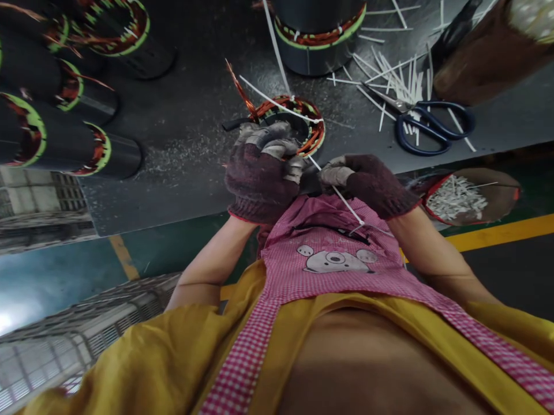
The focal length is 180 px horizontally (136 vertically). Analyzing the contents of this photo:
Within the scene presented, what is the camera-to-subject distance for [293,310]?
7.15 inches

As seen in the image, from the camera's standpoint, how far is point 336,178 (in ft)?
0.69

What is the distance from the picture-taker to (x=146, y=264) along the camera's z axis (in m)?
1.47

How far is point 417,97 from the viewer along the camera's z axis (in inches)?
10.27

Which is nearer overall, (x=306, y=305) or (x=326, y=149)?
(x=306, y=305)

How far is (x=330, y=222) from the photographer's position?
462 millimetres

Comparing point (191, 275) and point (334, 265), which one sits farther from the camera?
point (334, 265)

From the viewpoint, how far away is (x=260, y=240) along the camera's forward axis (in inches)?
21.74

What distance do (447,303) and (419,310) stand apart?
0.136 ft

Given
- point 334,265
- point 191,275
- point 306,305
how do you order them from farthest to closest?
point 334,265 → point 191,275 → point 306,305

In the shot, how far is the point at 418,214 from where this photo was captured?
0.22 meters

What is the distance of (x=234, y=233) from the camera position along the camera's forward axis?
10.23 inches

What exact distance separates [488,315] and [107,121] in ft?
2.24

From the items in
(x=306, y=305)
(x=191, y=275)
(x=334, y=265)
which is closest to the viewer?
(x=306, y=305)

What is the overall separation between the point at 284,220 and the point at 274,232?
0.05 metres

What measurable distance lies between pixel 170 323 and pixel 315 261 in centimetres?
23.5

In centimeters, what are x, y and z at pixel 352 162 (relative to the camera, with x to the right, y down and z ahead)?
(9.5, -7.4, 21.8)

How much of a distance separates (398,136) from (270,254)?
0.34 metres

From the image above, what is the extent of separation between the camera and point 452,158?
0.849 feet

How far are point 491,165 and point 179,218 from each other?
113.4 centimetres

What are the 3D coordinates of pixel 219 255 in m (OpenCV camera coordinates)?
(-0.083, 0.093, 0.273)

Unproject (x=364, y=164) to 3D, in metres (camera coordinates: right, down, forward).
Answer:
(0.107, -0.069, 0.211)

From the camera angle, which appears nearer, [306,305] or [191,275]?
[306,305]
